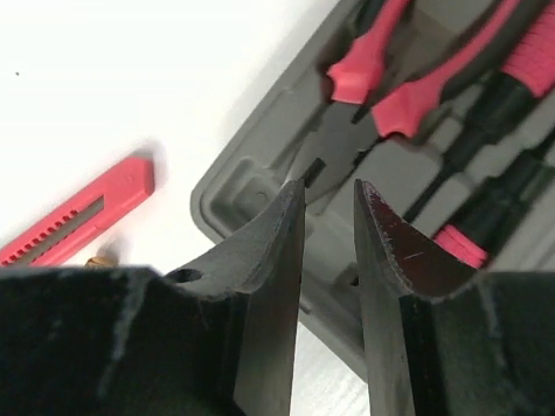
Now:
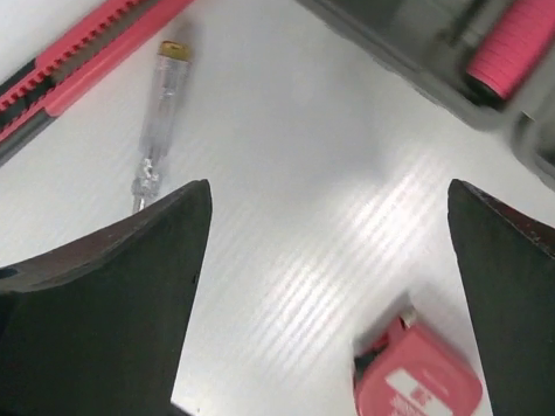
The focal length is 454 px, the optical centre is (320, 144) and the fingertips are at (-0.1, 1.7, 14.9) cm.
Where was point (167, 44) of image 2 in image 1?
[94, 259]
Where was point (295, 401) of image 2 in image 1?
out of view
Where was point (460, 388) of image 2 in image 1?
out of view
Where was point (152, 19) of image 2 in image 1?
[92, 226]
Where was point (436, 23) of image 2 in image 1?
[346, 256]
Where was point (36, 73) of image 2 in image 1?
out of view
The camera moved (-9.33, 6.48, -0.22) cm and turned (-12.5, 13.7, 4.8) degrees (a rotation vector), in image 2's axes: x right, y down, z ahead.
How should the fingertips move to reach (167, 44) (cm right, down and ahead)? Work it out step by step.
Match in image 1: (94, 259)
Lens distortion: small
With the camera's turn undone = (94, 259) rotated by (12.5, -13.7, -4.8) degrees = (-42, 193)
Parallax in x = -42 − 167 = -209 px
Pixels from centre = -42 − 320 = -362 px
Depth = (focal length × move right − pixels from centre × move ahead) ÷ parallax = (454 × (-9.33) − (-362) × (-0.22)) ÷ (-209) = (-4235.82 − 79.64) ÷ (-209) = -4315.46 ÷ (-209) = 20.6 cm
Right of the camera = (x − centre x) × depth ÷ focal length = (167 − 320) × 20.6 ÷ 454 = -6.9 cm
Down from the camera = (y − centre y) × depth ÷ focal length = (44 − 144) × 20.6 ÷ 454 = -4.5 cm
Offset = (right, down, depth) − fingertips = (-6.9, -4.5, 20.6) − (-0.1, 1.7, 14.9) = (-6.8, -6.2, 5.7) cm
If I closed now, would that point be between the fingertips? no
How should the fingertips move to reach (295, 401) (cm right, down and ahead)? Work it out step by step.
Match in image 1: out of view, so can't triangulate
Depth by eye ≈ 24.5 cm
Right of the camera = (x − centre x) × depth ÷ focal length = (295 − 320) × 24.5 ÷ 454 = -1.3 cm
Down from the camera = (y − centre y) × depth ÷ focal length = (401 − 144) × 24.5 ÷ 454 = 13.9 cm
Offset = (right, down, depth) − fingertips = (-1.3, 13.9, 24.5) − (-0.1, 1.7, 14.9) = (-1.2, 12.2, 9.6) cm
If I closed now, would that point be between the fingertips? no
